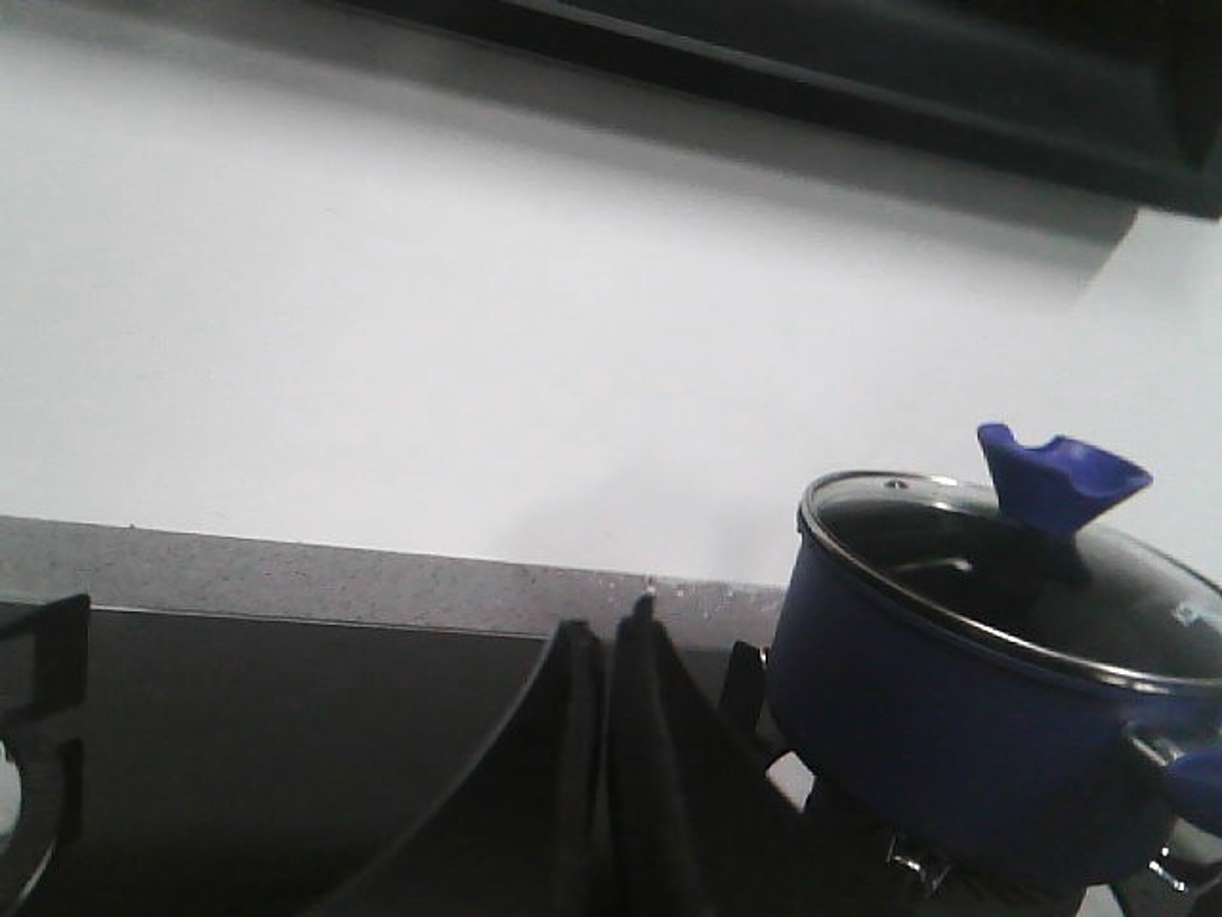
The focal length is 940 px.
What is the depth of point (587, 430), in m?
0.591
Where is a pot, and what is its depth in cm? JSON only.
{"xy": [995, 667], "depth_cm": 29.5}
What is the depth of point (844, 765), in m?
0.338
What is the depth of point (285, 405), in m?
0.543
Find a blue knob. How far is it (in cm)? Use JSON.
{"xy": [1054, 486], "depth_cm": 33.2}
